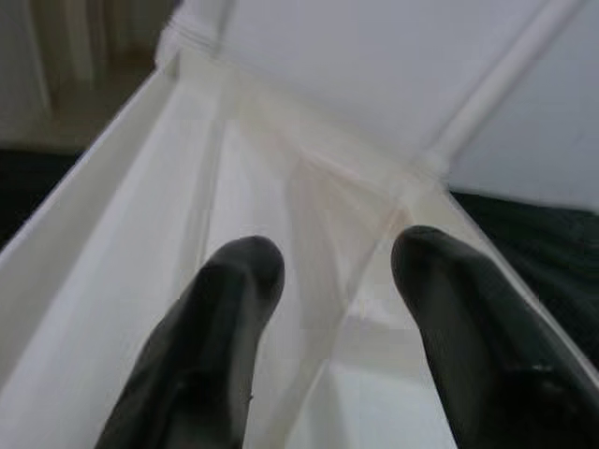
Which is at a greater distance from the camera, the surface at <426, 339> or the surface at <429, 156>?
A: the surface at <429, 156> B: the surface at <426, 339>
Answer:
A
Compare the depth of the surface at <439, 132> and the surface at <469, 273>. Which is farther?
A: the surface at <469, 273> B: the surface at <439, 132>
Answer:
B
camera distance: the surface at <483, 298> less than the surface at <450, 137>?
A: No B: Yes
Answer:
B
